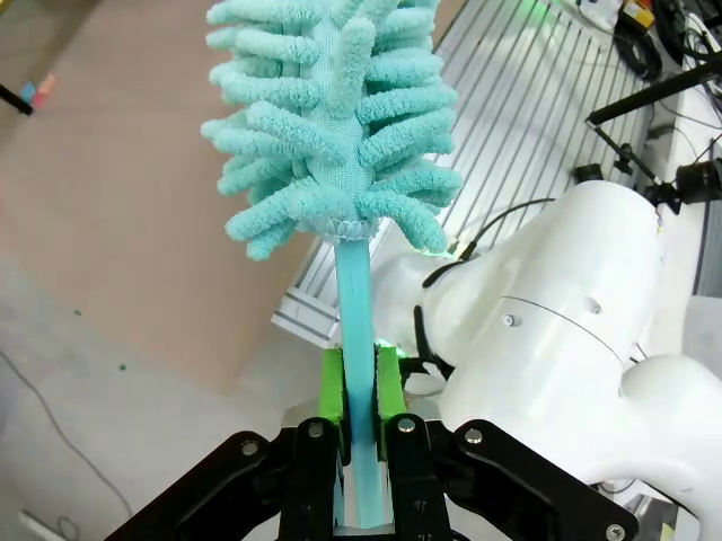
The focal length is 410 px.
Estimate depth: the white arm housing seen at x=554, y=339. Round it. 23cm.
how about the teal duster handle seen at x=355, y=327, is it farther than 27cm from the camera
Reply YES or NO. NO.
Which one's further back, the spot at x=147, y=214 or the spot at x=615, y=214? The spot at x=147, y=214.
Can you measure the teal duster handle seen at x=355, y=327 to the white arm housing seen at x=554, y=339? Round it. 16cm.
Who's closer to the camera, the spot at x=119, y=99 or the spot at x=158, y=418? The spot at x=119, y=99.
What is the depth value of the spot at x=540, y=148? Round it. 66cm.
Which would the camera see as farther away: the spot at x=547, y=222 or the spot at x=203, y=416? The spot at x=203, y=416.
